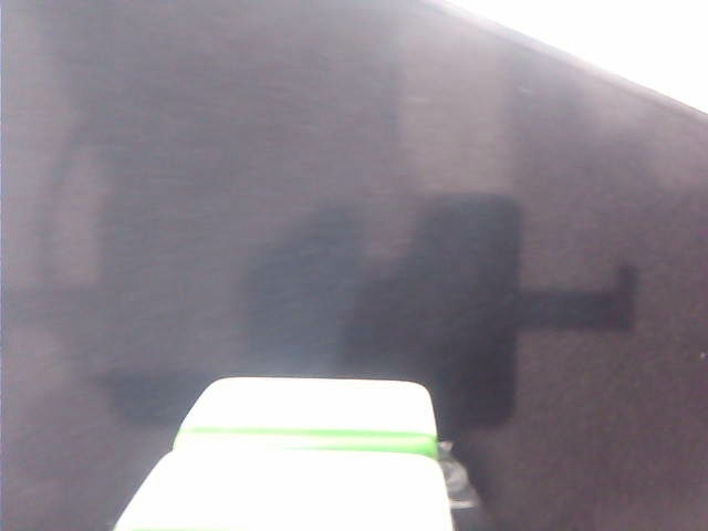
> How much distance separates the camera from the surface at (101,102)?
13.8 cm
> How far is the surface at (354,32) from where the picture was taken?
13.6 cm
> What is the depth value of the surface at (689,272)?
14.3 cm
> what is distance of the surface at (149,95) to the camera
13.8 cm
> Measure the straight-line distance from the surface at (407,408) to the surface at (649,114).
10.9 cm
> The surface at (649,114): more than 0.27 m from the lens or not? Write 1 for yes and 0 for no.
0
